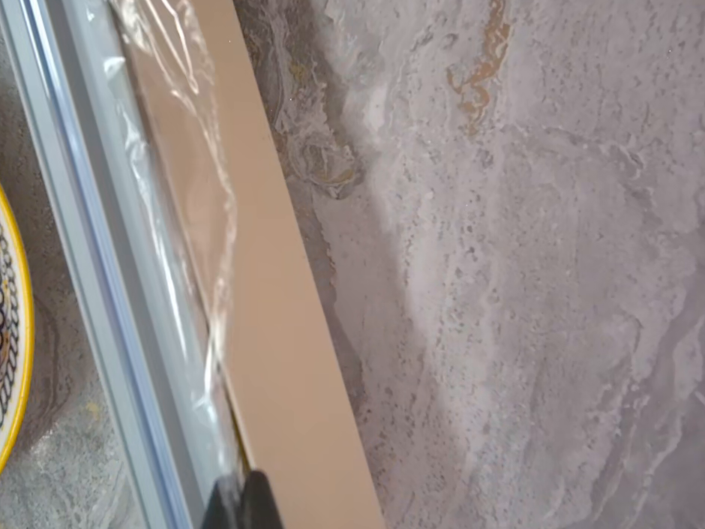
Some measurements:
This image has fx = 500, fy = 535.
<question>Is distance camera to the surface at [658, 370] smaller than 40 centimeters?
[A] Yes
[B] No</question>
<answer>[A] Yes</answer>
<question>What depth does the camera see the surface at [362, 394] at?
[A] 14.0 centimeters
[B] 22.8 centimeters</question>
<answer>[B] 22.8 centimeters</answer>
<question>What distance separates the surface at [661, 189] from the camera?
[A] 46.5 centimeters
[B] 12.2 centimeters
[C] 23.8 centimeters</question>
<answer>[C] 23.8 centimeters</answer>
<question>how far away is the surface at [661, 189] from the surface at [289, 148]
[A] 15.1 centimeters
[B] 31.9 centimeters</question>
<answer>[A] 15.1 centimeters</answer>
